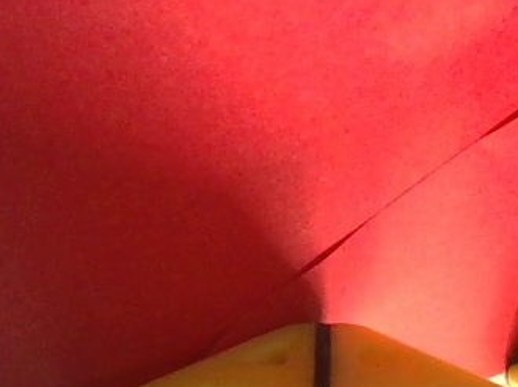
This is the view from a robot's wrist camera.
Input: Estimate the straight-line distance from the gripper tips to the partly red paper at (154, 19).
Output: Around 5.9 cm
